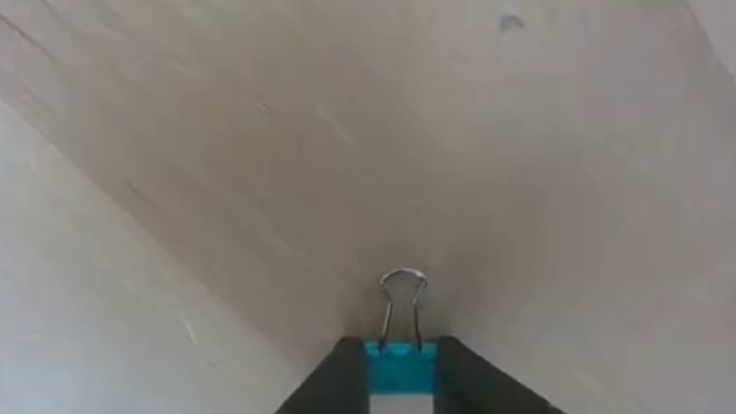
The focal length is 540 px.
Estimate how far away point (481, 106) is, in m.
0.09
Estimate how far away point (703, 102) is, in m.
0.09
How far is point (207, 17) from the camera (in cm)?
8.2
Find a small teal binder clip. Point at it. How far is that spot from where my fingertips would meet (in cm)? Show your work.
Where the fingertips would meet: pixel (413, 364), depth ~ 10.9 cm
Small teal binder clip: pixel (399, 361), depth ~ 9.7 cm
Forward = object depth - fingertip depth = 9.7 - 10.9 = -1.2 cm
Right of the fingertips ~ -0.4 cm
Down from the fingertips ~ -0.2 cm
Straight-line distance = sqrt(forward**2 + right**2 + down**2) = sqrt((-1.2)**2 + (-0.4)**2 + (-0.2)**2) = 1.3 cm
